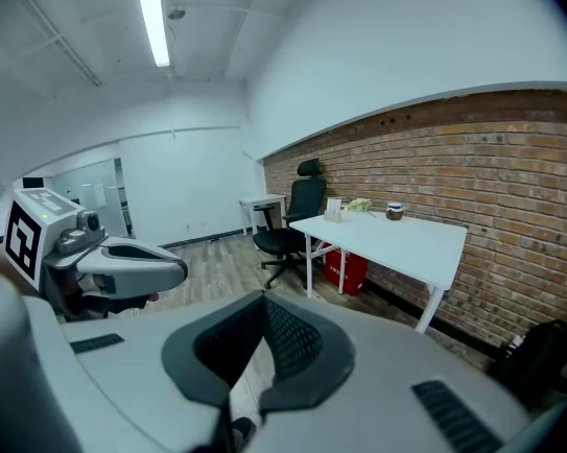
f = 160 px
**Which is more close to camera, point (274, 267) or point (310, 106)? Return JSON.**
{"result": "point (310, 106)"}

**Which of point (346, 84) or point (179, 118) is the shorter distance from the camera? Return JSON.**
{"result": "point (346, 84)"}

**How much is the distance from point (274, 267) to point (346, 84)? [metres] Round it. Return JSON.**
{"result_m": 1.9}

**From the camera, how far is point (329, 288)? [metres] Round it. Return JSON.**
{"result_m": 1.4}

**Which sits in front relative to the camera, point (131, 264) or point (171, 89)? Return JSON.**
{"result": "point (131, 264)"}

